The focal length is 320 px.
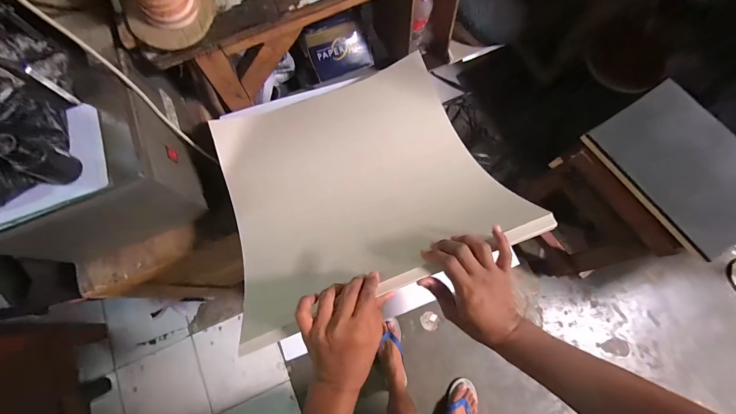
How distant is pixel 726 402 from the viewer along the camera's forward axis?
1087 millimetres

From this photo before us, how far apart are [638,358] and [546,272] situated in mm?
418

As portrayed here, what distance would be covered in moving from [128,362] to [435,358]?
1.14 metres

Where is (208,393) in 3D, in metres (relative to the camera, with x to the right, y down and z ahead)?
(-0.570, 0.665, 1.135)

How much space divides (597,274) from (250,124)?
1.37 metres

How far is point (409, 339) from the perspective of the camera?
1191 mm

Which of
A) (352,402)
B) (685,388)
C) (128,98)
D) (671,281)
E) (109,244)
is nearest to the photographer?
(352,402)

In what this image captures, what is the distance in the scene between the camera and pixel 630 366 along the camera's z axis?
1.16 m

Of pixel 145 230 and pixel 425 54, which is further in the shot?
pixel 425 54

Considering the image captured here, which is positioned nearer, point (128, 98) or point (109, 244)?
point (128, 98)

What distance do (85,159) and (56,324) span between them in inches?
39.30

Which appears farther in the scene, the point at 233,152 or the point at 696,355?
the point at 696,355

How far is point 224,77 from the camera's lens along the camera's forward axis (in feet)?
2.24

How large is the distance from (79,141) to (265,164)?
0.883ft

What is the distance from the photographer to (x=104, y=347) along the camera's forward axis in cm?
116.9

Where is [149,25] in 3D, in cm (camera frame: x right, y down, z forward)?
(-36.7, -30.5, 53.4)

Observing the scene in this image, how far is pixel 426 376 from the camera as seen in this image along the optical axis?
1158 millimetres

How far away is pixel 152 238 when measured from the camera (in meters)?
0.66

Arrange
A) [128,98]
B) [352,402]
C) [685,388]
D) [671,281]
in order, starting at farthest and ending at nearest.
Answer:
1. [671,281]
2. [685,388]
3. [128,98]
4. [352,402]

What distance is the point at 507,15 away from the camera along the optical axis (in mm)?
1177

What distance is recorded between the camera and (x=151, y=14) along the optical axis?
508 millimetres

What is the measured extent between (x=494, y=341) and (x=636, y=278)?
1262mm

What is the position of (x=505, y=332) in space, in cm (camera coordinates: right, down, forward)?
(16.7, 15.2, 38.6)
